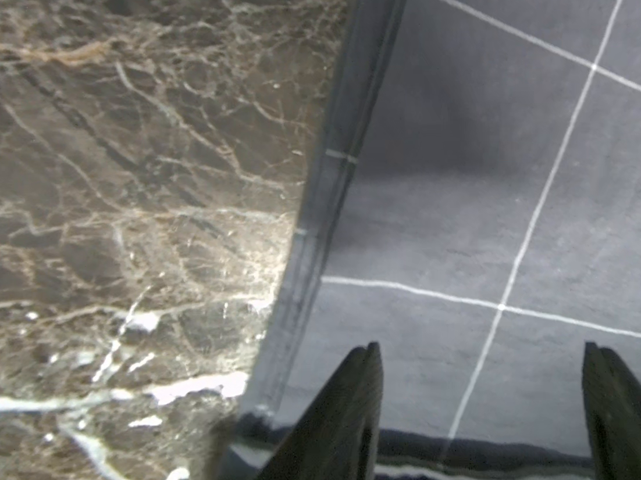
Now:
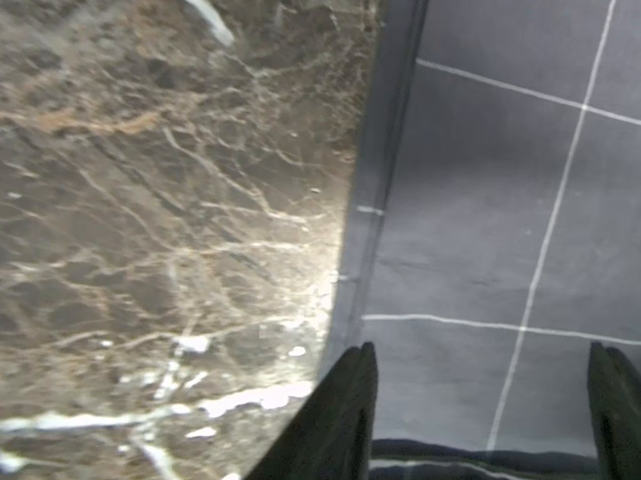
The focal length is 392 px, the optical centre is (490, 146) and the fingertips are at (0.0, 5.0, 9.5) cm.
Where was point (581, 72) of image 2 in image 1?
[595, 27]
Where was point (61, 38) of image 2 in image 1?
out of view
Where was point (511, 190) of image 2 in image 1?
[505, 151]
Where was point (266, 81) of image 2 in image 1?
[246, 19]
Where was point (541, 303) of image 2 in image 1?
[524, 280]
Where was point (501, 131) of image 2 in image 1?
[500, 82]
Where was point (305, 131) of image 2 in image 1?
[289, 82]
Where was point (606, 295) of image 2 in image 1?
[594, 278]
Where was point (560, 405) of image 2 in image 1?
[533, 393]
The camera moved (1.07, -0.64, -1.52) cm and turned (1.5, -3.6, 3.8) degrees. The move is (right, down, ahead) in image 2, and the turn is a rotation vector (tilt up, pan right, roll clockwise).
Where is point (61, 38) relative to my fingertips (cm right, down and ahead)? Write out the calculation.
In image 1: out of view, so can't triangulate
Estimated depth ~ 11.9 cm
Right of the camera ~ -13.1 cm
Down from the camera ~ -3.1 cm
Offset = (right, down, depth) - fingertips = (-13.1, -3.1, 11.9) - (0.0, 5.0, 9.5) = (-13.1, -8.1, 2.4) cm
Between the fingers? no
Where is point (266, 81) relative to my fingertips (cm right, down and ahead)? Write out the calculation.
In image 1: (246, 19)
Lens distortion: small
With the camera's turn undone = (246, 19) rotated by (-1.5, 3.6, -3.8) degrees = (273, 49)
Parallax in y = 49 - 81 = -32 px
Pixels from centre = 49 - 146 = -97 px
Depth = (focal length * move down - pixels from centre * move ahead) / parallax = (392 * (-0.64) - (-97) * (-1.52)) / (-32) = (-250.88 - 147.44) / (-32) = -398.32 / (-32) = 12.4 cm
Right of the camera ~ -7.1 cm
Down from the camera ~ -1.9 cm
Offset = (right, down, depth) - fingertips = (-7.1, -1.9, 12.4) - (0.0, 5.0, 9.5) = (-7.1, -6.9, 2.9) cm
Between the fingers? no
